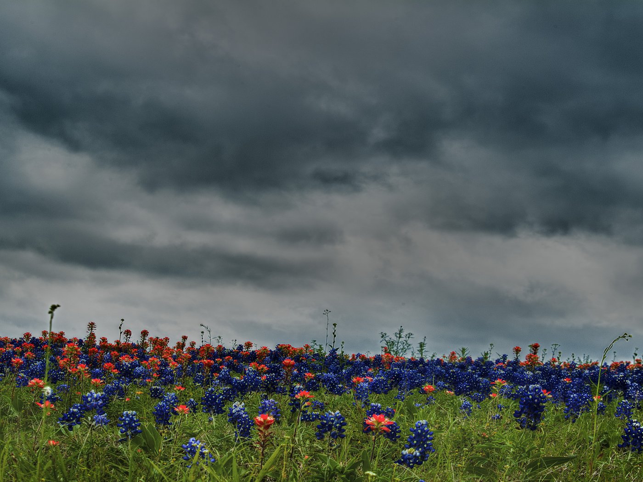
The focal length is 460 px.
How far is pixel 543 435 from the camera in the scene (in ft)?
21.2

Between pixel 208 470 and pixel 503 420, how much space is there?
485 centimetres

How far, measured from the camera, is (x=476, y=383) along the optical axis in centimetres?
1002

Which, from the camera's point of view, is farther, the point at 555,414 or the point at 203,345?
the point at 203,345

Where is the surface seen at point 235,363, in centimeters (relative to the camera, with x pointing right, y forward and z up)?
(-229, 1224, -328)

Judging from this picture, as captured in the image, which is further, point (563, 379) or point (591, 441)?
point (563, 379)

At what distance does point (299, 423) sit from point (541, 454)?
3.00 metres

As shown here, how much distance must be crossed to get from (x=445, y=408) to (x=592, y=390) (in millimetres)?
4368

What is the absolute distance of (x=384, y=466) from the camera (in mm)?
5461

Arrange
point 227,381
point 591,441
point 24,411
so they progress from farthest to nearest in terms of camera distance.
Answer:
1. point 227,381
2. point 24,411
3. point 591,441

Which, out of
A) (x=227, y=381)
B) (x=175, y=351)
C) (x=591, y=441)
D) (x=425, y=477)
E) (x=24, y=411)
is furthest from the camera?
(x=175, y=351)

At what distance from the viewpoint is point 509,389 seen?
9.62 meters

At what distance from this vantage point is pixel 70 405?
25.6 ft

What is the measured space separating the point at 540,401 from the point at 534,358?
28.2ft

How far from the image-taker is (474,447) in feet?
20.0

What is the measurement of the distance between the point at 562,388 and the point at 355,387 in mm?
4046

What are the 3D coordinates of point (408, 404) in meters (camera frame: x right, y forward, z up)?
(1.55, 8.23, -2.94)

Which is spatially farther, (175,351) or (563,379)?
(175,351)

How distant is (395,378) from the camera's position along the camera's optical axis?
32.7ft

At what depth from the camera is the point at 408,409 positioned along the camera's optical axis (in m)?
8.10

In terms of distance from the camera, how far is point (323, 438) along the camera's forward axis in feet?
16.6

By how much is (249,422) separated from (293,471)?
1225 mm

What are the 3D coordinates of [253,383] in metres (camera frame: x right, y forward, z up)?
(-1.23, 8.25, -2.56)
